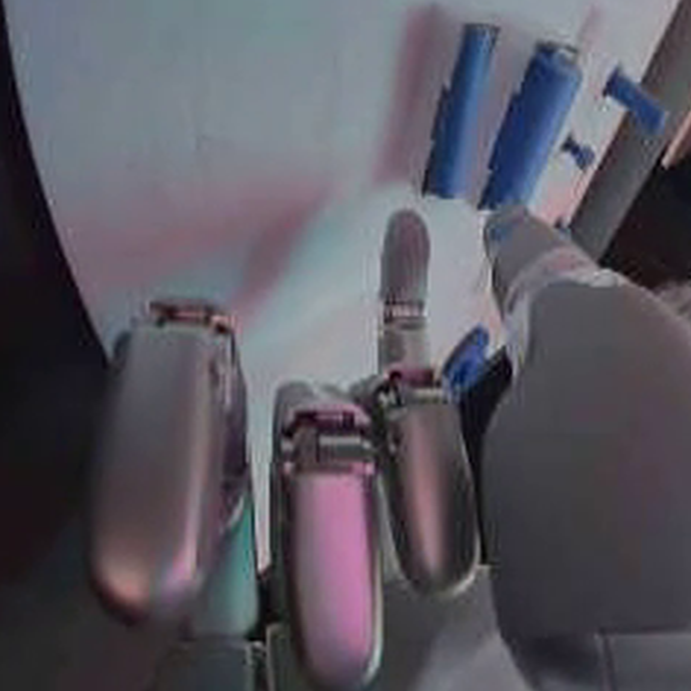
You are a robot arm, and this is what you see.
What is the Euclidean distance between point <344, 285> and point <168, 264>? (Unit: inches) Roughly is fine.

3 in.

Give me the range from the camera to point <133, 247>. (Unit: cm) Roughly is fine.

10 cm.

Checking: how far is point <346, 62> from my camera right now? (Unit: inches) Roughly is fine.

4 in.

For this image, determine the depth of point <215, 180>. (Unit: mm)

104 mm.

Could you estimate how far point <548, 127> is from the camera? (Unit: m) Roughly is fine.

0.13 m.

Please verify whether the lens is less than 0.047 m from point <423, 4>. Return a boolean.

False

